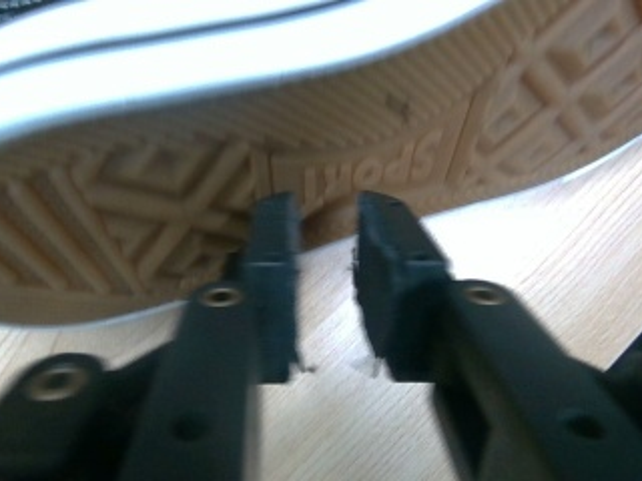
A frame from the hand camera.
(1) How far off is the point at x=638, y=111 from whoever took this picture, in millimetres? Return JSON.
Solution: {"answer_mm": 147}
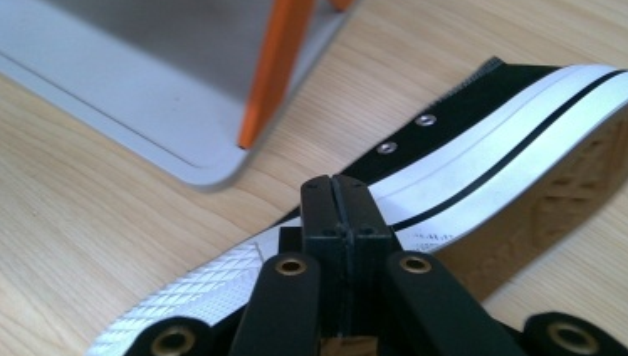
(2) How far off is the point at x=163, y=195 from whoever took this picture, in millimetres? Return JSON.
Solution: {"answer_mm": 197}
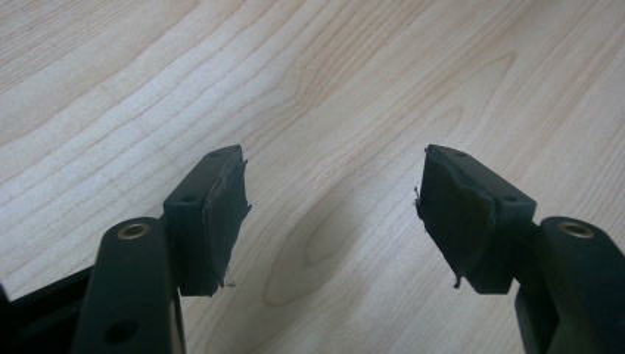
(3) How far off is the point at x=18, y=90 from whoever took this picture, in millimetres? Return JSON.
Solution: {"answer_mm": 126}
